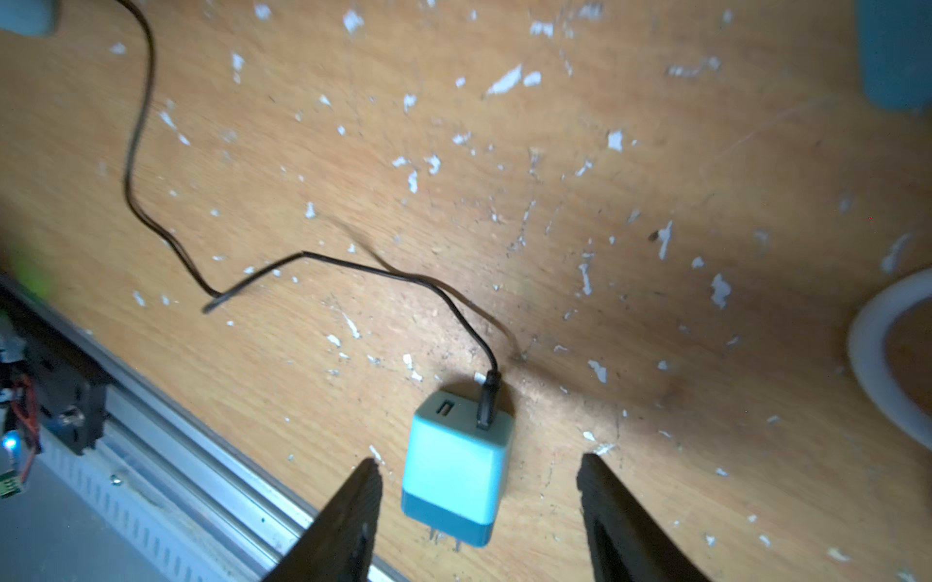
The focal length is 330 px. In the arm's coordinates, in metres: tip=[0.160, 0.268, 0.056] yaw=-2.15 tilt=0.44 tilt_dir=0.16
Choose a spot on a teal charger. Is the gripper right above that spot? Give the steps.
Teal charger: pixel (454, 454)
Where the gripper would land: (508, 397)
Offset right in the image ≈ -0.016 m
Offset up in the image ≈ -0.013 m
Image right, in the arm's axes = (cos(yaw), sin(yaw)) = (cos(-2.15), sin(-2.15)) = (-0.547, -0.837)
Image up, in the arm's axes = (-sin(yaw), cos(yaw)) = (0.837, -0.547)
Move = offset right · image right + offset up · image up = -0.016 · (-0.547, -0.837) + (-0.013) · (0.837, -0.547) = (-0.002, 0.021) m
Target = tip + move = (0.160, 0.268) + (-0.002, 0.021) = (0.158, 0.289) m
Distance to move = √((-0.002)² + 0.021²) = 0.021 m
Lined up (within 0.02 m)? 0.021 ≥ 0.02, so no
